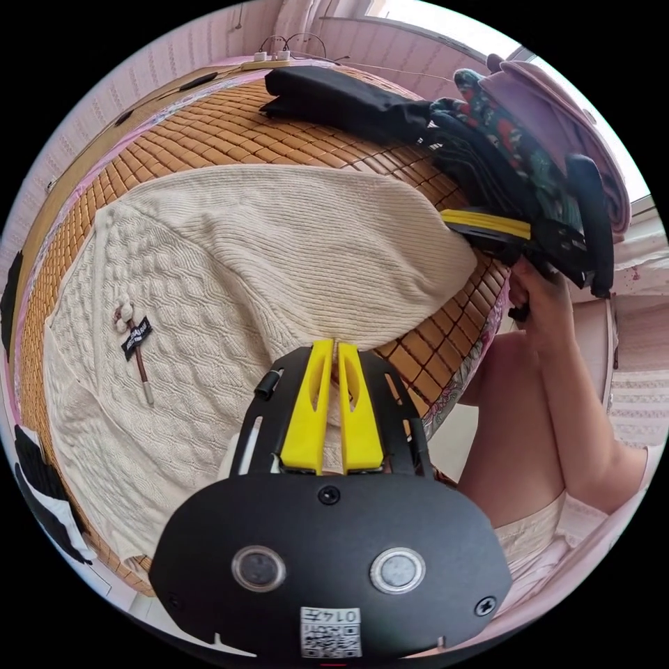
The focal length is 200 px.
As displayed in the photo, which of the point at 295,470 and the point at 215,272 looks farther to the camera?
the point at 215,272

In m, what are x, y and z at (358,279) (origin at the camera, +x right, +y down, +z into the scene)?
(0.019, -0.060, 0.184)

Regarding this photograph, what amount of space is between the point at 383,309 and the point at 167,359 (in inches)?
8.87

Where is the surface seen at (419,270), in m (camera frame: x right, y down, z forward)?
(0.089, -0.077, 0.195)

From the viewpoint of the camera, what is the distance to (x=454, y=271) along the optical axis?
195 mm

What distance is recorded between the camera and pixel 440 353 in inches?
8.56

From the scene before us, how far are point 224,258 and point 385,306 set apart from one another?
0.166 m

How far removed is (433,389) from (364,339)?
0.109 metres

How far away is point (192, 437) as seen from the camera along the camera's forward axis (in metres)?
0.151

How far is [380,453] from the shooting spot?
0.206 ft

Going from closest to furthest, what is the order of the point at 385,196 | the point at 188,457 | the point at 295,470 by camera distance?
the point at 295,470
the point at 188,457
the point at 385,196

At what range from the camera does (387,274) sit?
189 mm

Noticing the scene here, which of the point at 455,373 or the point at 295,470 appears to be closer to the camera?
the point at 295,470

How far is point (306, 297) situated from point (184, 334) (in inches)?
4.96

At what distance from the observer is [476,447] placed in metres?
0.232

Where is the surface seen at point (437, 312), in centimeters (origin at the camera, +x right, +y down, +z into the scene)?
(12.2, -3.5, 22.1)

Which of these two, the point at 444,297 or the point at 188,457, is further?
the point at 444,297

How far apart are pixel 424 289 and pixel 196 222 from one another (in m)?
0.263

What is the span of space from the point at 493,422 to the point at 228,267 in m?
0.387

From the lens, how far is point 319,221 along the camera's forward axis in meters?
0.183

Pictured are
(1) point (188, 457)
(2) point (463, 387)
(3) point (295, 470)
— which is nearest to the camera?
(3) point (295, 470)

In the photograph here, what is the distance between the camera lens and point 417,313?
0.651 ft

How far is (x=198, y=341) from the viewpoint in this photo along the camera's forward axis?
15.7cm
